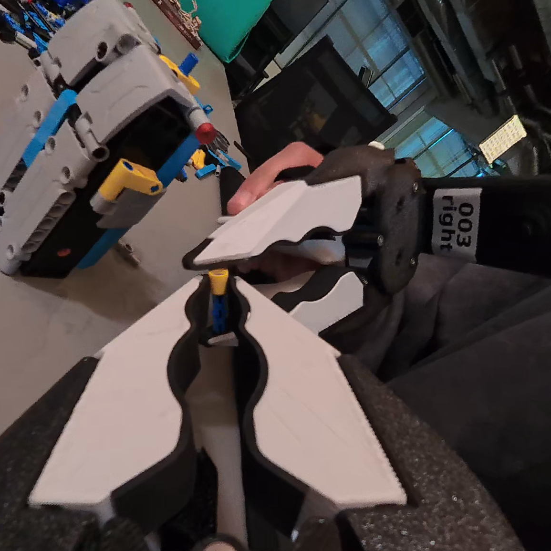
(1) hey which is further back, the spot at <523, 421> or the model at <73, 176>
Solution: spot at <523, 421>
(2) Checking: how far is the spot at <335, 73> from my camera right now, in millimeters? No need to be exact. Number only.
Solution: 1550
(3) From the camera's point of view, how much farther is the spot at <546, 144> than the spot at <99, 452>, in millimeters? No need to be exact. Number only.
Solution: 5337
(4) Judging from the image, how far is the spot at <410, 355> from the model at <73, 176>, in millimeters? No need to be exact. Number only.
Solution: 346
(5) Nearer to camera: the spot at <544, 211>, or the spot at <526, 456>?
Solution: spot at <544, 211>
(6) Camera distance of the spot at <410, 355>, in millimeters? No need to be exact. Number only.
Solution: 394
